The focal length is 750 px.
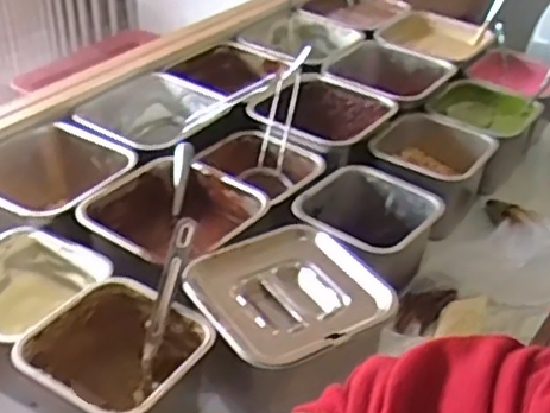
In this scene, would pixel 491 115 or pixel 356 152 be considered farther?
pixel 491 115

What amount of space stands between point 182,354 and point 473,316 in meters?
0.27

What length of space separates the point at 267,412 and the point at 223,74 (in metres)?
0.52

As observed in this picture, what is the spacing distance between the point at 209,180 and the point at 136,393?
0.717 ft

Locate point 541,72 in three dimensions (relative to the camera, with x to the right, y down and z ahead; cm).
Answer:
(32.9, -16.5, 93.7)

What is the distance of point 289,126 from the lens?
0.79m

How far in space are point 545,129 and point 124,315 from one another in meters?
0.64

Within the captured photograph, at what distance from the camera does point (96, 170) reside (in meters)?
0.78

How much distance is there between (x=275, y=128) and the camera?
0.79 metres

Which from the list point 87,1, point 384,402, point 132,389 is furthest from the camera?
point 87,1

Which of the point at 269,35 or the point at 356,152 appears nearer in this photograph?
the point at 356,152

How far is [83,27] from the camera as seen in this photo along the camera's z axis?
1854 mm

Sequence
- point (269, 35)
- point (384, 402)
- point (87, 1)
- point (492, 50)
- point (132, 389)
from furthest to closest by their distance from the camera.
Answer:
point (87, 1) → point (269, 35) → point (492, 50) → point (132, 389) → point (384, 402)

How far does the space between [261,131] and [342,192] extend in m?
0.12

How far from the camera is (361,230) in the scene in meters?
0.76

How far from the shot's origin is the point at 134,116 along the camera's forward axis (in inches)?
34.12

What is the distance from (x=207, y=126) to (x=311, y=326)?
0.33 metres

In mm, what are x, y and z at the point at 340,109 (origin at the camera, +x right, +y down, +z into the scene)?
(74, -109, 854)

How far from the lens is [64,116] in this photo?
31.29 inches

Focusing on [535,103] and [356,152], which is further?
[535,103]

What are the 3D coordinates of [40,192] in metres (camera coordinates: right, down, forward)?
(-0.246, -0.014, 0.801)

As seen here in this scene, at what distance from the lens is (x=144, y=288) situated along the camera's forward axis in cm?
60.2

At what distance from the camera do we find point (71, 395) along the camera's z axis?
0.51 meters
